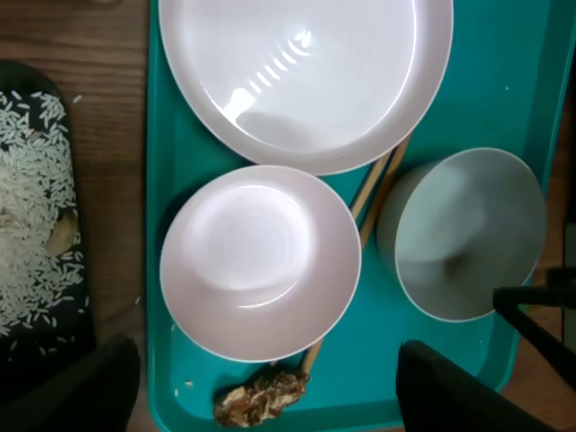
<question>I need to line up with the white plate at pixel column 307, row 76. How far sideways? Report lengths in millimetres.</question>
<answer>25 to the right</answer>
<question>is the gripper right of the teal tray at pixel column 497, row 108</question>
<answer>nope</answer>
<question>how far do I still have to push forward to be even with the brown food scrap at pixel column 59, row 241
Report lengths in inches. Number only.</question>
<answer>5.4</answer>
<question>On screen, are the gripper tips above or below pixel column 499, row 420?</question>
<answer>above</answer>
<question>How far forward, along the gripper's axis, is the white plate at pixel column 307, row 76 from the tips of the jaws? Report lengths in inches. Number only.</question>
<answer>7.8</answer>
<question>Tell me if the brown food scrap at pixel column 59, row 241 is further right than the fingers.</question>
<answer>nope</answer>
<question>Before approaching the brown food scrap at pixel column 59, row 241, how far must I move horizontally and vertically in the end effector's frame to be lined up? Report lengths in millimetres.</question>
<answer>129 to the left / 47 down</answer>
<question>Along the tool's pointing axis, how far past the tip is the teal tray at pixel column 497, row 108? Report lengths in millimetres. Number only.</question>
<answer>233</answer>
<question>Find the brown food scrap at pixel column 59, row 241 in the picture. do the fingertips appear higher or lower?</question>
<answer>lower</answer>
